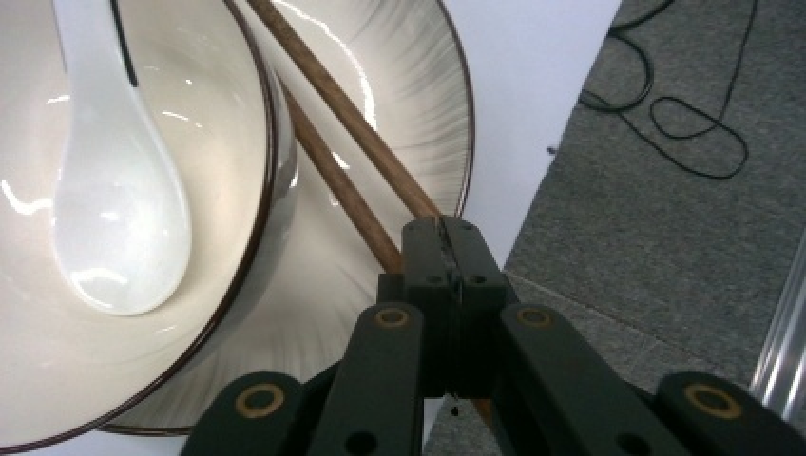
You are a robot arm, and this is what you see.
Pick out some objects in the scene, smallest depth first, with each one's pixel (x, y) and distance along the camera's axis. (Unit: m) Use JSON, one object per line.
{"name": "white ceramic spoon", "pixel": [122, 232], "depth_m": 0.126}
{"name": "white ceramic plate", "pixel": [402, 63], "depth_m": 0.147}

